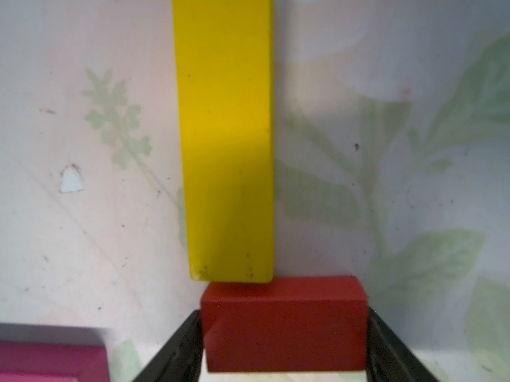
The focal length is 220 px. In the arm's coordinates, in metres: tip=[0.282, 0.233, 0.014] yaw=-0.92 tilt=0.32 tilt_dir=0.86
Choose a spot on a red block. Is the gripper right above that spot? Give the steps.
Red block: pixel (284, 332)
Where the gripper would land: (274, 315)
Gap right in the picture ≈ 0.003 m
Gap up in the picture ≈ 0.006 m, ignoring height (the point only appears below the landing spot because of the viewpoint)
Picture right, in the arm's axes = (cos(yaw), sin(yaw)) = (cos(-0.92), sin(-0.92)) = (0.606, -0.796)
Picture up, in the arm's axes = (-sin(yaw), cos(yaw)) = (0.796, 0.606)
Move = gap right × picture right + gap up × picture up = 0.003 × (0.606, -0.796) + 0.006 × (0.796, 0.606) = (0.007, 0.001) m
New position = tip + move = (0.282, 0.233) + (0.007, 0.001) = (0.289, 0.234) m
Distance to move = √(0.007² + 0.001²) = 0.007 m
Lined up (within 0.02 m)? 0.007 < 0.02, so yes
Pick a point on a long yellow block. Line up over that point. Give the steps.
Long yellow block: pixel (225, 131)
Where the gripper would land: (274, 315)
Gap right in the picture ≈ -0.016 m
Gap up in the picture ≈ 0.069 m
Picture right, in the arm's axes = (cos(yaw), sin(yaw)) = (cos(-0.92), sin(-0.92)) = (0.606, -0.796)
Picture up, in the arm's axes = (-sin(yaw), cos(yaw)) = (0.796, 0.606)
Move = gap right × picture right + gap up × picture up = -0.016 × (0.606, -0.796) + 0.069 × (0.796, 0.606) = (0.045, 0.055) m
New position = tip + move = (0.282, 0.233) + (0.045, 0.055) = (0.327, 0.288) m
Distance to move = √(0.045² + 0.055²) = 0.071 m
Lined up before moving (within 0.02 m)? 0.071 ≥ 0.02, so no
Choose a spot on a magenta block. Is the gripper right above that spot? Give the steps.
Magenta block: pixel (28, 358)
Where the gripper would land: (274, 315)
Gap right in the picture ≈ -0.108 m
Gap up in the picture ≈ -0.021 m
Picture right, in the arm's axes = (cos(yaw), sin(yaw)) = (cos(-0.92), sin(-0.92)) = (0.606, -0.796)
Picture up, in the arm's axes = (-sin(yaw), cos(yaw)) = (0.796, 0.606)
Move = gap right × picture right + gap up × picture up = -0.108 × (0.606, -0.796) + (-0.021) × (0.796, 0.606) = (-0.082, 0.073) m
New position = tip + move = (0.282, 0.233) + (-0.082, 0.073) = (0.200, 0.306) m
Distance to move = √((-0.082)² + 0.073²) = 0.110 m
Lined up (within 0.02 m)? 0.110 ≥ 0.02, so no
